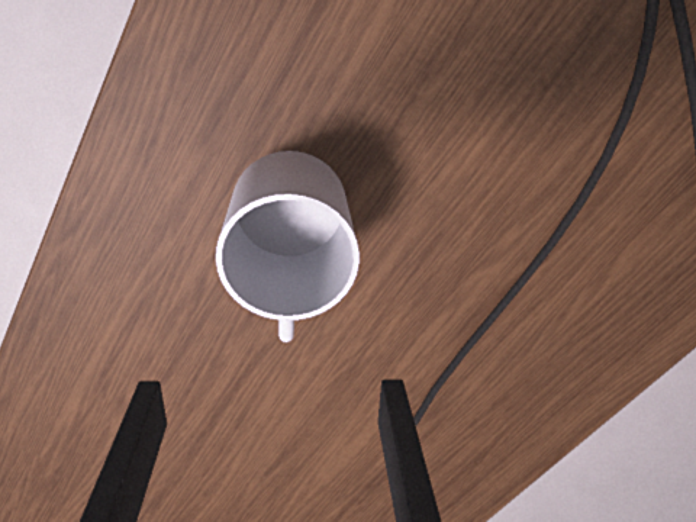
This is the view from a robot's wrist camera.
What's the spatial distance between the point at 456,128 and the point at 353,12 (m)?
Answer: Looks like 0.099 metres.
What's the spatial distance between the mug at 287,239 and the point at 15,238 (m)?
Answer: Looks like 0.925 metres.
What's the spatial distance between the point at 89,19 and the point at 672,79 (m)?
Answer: Looks like 0.873 metres.
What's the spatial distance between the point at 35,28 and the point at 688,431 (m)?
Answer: Looks like 1.831 metres.
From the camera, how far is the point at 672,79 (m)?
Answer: Its depth is about 0.337 metres.
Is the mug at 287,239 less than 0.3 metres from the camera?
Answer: nope
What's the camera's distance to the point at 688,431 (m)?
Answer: The depth is 1.462 metres.
